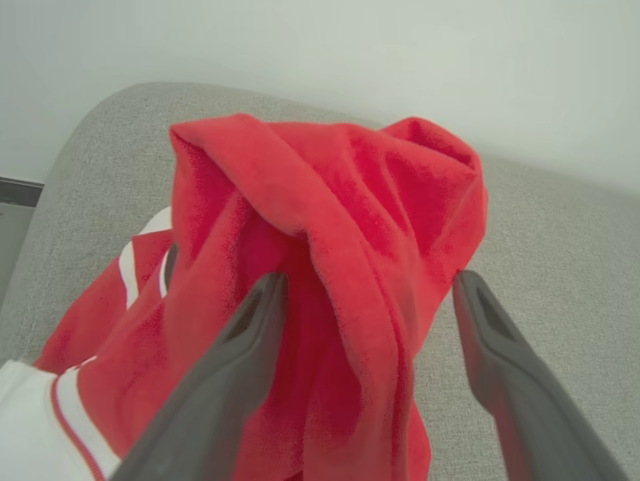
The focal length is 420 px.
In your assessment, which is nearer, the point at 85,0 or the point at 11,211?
the point at 85,0

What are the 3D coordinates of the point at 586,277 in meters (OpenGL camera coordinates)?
(0.243, -0.035, -0.354)

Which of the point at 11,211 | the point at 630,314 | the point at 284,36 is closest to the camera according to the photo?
the point at 630,314

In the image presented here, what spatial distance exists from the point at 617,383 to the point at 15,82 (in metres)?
0.653

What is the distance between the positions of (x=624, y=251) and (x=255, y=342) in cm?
44.7

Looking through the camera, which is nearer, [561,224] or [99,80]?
[561,224]

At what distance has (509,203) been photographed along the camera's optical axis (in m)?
0.371

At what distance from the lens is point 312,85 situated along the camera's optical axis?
0.474 m

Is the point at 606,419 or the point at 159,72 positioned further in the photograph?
the point at 159,72

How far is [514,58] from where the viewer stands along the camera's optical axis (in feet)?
1.425

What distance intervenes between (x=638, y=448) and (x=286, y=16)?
48.0 cm

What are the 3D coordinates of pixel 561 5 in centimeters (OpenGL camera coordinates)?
(23.6, 23.3, -37.9)

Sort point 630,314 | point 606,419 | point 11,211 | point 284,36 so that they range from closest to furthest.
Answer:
point 606,419
point 630,314
point 284,36
point 11,211

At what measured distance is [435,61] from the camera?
17.47 inches

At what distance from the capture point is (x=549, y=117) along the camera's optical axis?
50.4cm

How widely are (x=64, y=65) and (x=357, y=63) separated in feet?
0.991

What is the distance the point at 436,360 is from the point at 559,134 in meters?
0.425

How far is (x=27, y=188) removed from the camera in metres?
0.585

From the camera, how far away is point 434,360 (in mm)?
268

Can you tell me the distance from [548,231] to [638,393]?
15.6 cm

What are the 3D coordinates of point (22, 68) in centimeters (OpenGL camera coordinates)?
(-30.4, 17.7, -46.7)

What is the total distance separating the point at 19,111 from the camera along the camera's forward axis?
1.703ft

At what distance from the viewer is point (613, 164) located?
581mm
